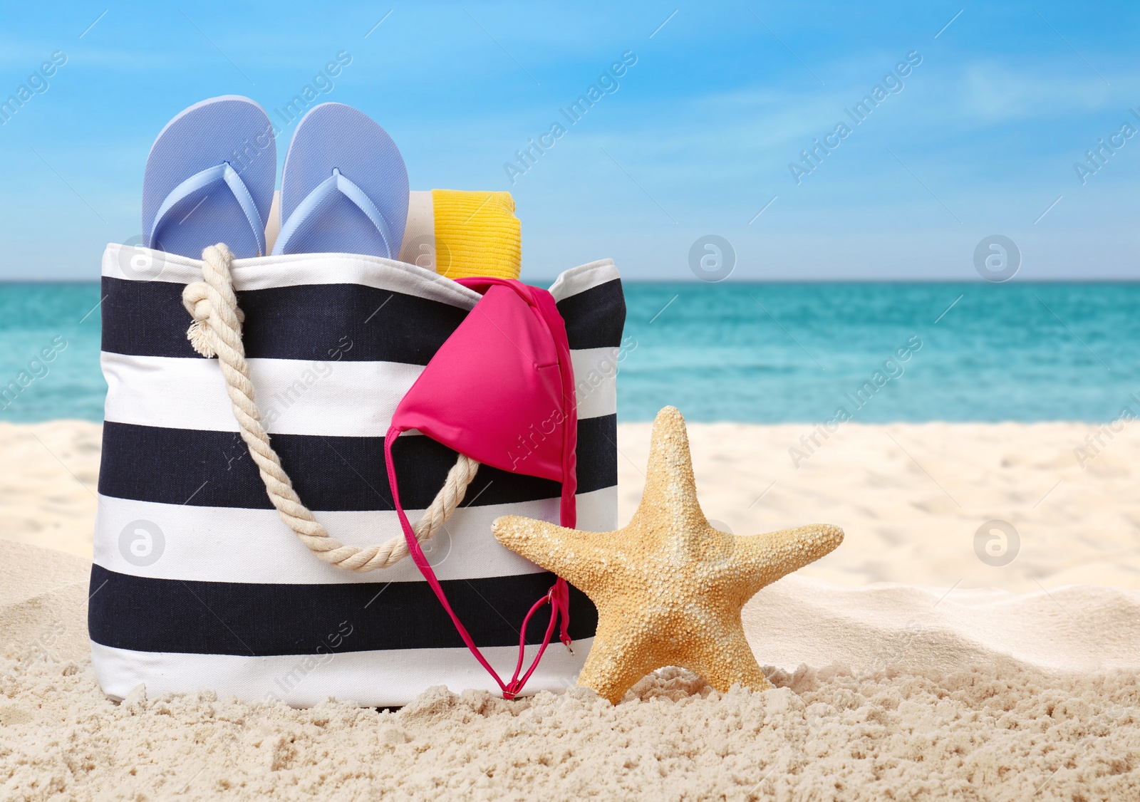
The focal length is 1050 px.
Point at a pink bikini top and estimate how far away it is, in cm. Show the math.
Position in the image: (501, 418)
Opposite edges: (494, 278), (507, 695)
Span in pixels = sqrt((507 - 494)^2 + (695 - 278)^2) = 417 px
True span ≈ 31.2 cm
Distance from the camera = focal length * true span / span in pixels = 1050 * 31.2 / 417 = 78.6 cm
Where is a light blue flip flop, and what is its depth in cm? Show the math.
Position in the image: (211, 179)
Opposite edges: (182, 256), (243, 97)
Span in pixels = sqrt((243 - 182)^2 + (256 - 97)^2) = 170 px
True span ≈ 13.8 cm
Distance from the camera = focal length * true span / span in pixels = 1050 * 13.8 / 170 = 85.2 cm
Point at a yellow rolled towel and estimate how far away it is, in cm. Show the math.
Position in the image: (477, 233)
Opposite edges: (433, 189), (518, 277)
Span in pixels = sqrt((518 - 433)^2 + (277 - 189)^2) = 122 px
True span ≈ 10.9 cm
Distance from the camera = focal length * true span / span in pixels = 1050 * 10.9 / 122 = 93.8 cm
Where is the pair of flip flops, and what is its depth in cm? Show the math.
Position in the image: (243, 174)
Opposite edges: (145, 179), (407, 188)
Span in pixels = sqrt((407 - 145)^2 + (188 - 179)^2) = 262 px
True span ≈ 21.6 cm
Distance from the camera = focal length * true span / span in pixels = 1050 * 21.6 / 262 = 86.6 cm
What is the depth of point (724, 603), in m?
0.802
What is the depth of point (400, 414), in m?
0.772
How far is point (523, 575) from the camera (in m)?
0.824
